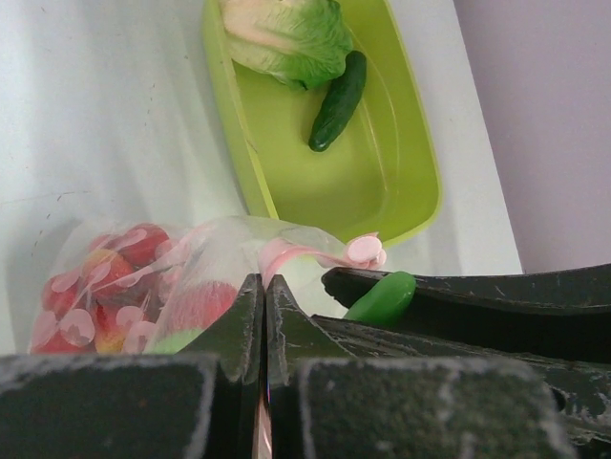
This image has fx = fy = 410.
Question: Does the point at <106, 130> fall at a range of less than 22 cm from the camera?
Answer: No

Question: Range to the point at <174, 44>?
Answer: I'd say 45.1 cm.

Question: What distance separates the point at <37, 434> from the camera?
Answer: Close to 2.9 cm.

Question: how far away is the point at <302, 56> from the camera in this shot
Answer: About 48.1 cm from the camera.

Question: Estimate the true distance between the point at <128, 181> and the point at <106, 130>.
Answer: ~5.5 cm

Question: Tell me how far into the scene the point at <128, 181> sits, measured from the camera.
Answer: Roughly 39.6 cm.

